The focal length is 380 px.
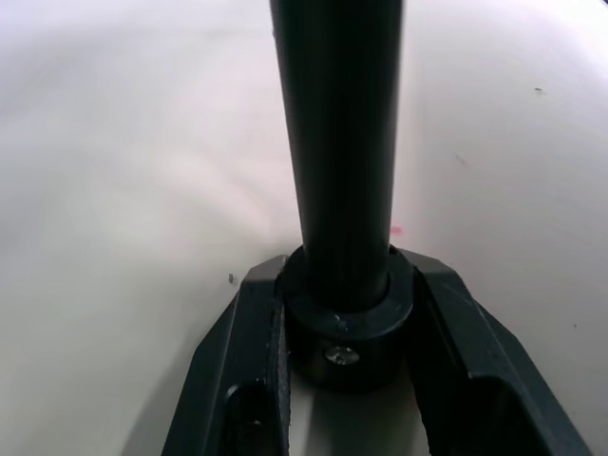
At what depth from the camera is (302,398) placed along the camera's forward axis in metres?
0.084

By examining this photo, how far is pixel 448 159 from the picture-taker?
0.465 feet

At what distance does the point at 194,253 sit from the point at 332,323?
0.191ft

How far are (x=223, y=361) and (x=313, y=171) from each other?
0.034 meters

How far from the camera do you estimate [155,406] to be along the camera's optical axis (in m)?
0.086

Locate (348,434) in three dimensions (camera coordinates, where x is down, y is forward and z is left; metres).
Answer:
(0.045, 0.082, -0.010)

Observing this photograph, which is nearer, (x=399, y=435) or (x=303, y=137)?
(x=303, y=137)

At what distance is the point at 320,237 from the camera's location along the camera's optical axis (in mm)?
63

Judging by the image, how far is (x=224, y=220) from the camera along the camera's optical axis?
12.0 centimetres

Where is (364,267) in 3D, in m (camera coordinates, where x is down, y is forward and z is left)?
(0.007, 0.065, -0.010)

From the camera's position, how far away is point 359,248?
0.062 m

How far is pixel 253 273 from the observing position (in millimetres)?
77

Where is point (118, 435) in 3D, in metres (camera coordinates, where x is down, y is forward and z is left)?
(0.046, 0.082, 0.041)

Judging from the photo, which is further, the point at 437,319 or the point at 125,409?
the point at 125,409

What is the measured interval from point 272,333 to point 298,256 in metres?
0.021

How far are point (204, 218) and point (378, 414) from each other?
7.6 cm

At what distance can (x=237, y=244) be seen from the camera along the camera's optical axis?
11.4cm

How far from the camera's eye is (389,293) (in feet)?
0.237

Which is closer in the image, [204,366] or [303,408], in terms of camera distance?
[204,366]

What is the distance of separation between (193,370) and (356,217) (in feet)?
0.120

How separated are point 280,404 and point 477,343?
0.110 ft
